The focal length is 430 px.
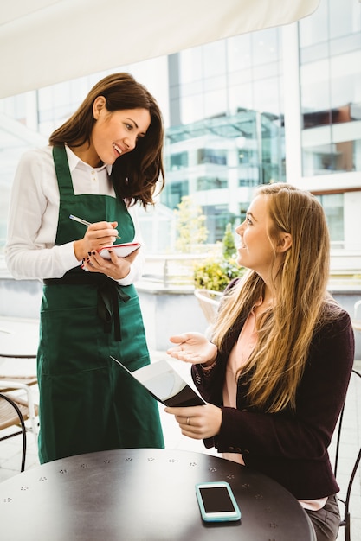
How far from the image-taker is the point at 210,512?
0.77 meters

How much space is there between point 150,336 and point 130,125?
176 inches

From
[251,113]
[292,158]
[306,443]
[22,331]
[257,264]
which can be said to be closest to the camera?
[306,443]

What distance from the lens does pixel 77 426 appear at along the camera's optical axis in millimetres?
1308

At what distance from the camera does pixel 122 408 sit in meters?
1.37

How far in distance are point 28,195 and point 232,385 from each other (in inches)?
33.8

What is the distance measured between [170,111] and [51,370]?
48.8 feet

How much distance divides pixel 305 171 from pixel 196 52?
7.42 meters

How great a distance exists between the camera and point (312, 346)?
1.09 meters

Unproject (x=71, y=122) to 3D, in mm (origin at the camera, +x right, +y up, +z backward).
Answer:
(-373, 508, -1468)

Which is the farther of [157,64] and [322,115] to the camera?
[157,64]

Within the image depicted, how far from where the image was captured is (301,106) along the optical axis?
34.3ft

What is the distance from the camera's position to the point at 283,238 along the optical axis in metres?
1.24

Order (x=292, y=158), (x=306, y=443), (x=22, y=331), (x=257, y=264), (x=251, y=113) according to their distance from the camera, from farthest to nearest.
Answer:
(x=251, y=113) → (x=292, y=158) → (x=22, y=331) → (x=257, y=264) → (x=306, y=443)

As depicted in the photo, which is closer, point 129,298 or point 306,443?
point 306,443

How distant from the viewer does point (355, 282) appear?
524 centimetres

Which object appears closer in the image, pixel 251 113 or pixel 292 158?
pixel 292 158

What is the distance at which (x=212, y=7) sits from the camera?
1449mm

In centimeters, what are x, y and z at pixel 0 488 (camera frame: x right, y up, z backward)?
(-38, -46, -90)

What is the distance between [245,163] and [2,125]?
6828mm

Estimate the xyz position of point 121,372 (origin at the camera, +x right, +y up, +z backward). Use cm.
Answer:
(-19, -33, -137)

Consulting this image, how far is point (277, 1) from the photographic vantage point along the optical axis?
52.1 inches

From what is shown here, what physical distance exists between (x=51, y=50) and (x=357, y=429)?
3.13 metres
